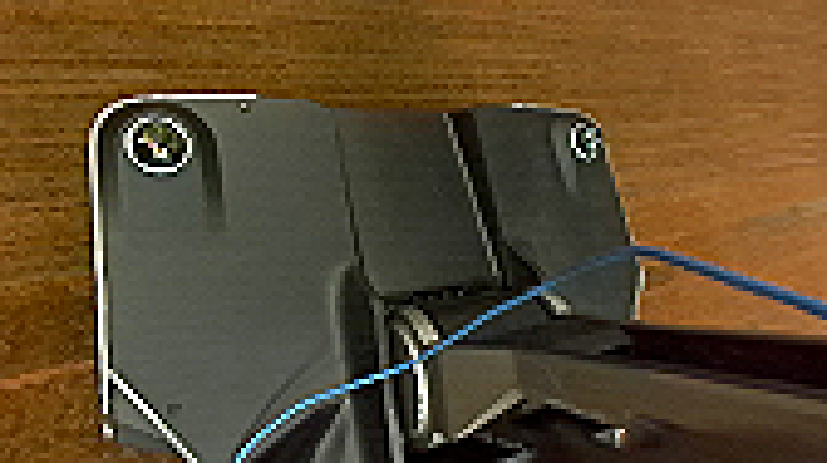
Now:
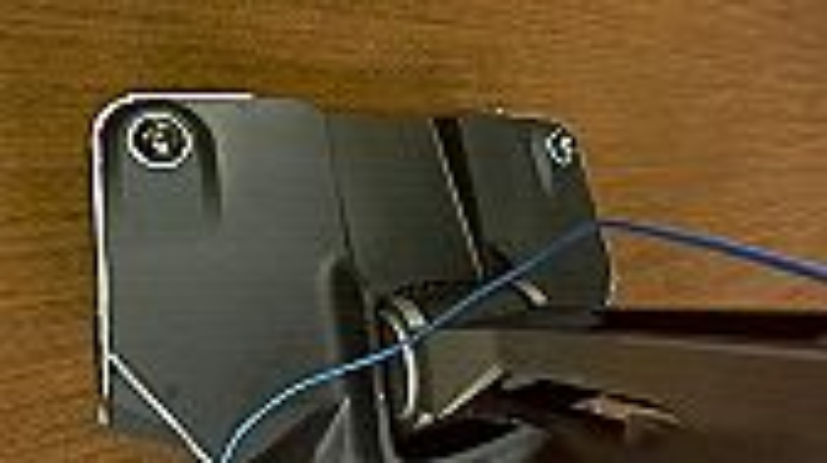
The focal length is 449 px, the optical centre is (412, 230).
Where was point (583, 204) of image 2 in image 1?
[608, 201]
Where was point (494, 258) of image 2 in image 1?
[514, 264]
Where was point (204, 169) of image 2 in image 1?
[205, 173]
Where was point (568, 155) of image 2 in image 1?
[593, 150]
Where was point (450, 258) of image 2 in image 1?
[466, 262]
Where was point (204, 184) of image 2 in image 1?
[205, 189]
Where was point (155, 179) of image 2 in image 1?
[154, 185]
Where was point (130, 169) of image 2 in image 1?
[128, 175]
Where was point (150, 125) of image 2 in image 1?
[148, 129]
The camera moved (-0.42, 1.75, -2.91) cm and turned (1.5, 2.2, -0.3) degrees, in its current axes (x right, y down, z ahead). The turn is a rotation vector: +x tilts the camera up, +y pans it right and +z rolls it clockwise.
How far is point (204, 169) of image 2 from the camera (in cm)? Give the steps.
Same point in image 1: (205, 173)
Lens distortion: small
Without the rotation = (205, 173) rotated by (-1.5, -2.2, 0.3) degrees = (185, 183)
Shift in x = 185 − 204 = -19 px
Pixels from centre = 185 − 412 = -227 px
Depth = (focal length × move right − pixels from centre × move ahead) ÷ shift = (449 × (-0.42) − (-227) × (-2.91)) ÷ (-19) = (-188.58 − 660.57) ÷ (-19) = -849.15 ÷ (-19) = 44.7 cm
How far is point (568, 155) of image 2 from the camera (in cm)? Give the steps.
Same point in image 1: (593, 150)
Lens distortion: small
Without the rotation = (593, 150) rotated by (-1.5, -2.2, 0.3) degrees = (573, 164)
Shift in y = 164 − 155 = 9 px, too small to triangulate
Estimated depth ≈ 69.4 cm
